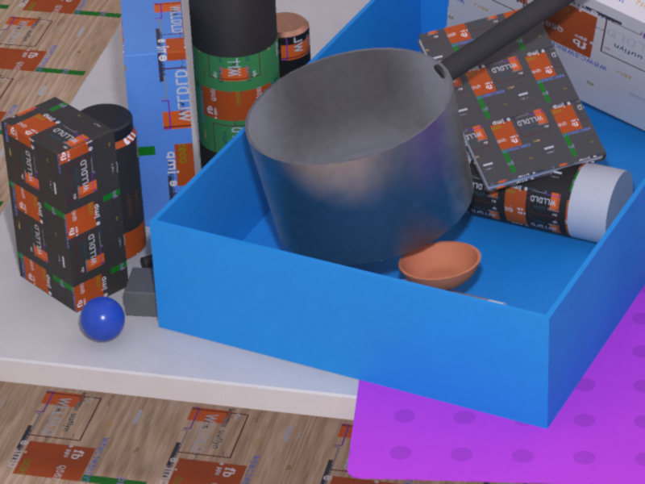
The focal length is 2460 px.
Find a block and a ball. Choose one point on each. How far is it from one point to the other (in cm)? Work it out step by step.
Block: pixel (140, 294), depth: about 236.1 cm
Ball: pixel (102, 319), depth: about 231.7 cm
Difference in the image plane: about 3.9 cm
Depth difference = 236.1 - 231.7 = 4.4 cm
Total distance = sqrt(difference in the image plane^2 + depth difference^2) = sqrt(3.9^2 + 4.4^2) = 5.9 cm
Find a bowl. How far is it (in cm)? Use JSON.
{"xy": [441, 264], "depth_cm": 233.5}
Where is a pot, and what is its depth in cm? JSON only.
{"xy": [364, 122], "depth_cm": 242.8}
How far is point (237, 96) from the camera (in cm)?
250.6
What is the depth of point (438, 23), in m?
2.768
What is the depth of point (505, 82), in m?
2.458
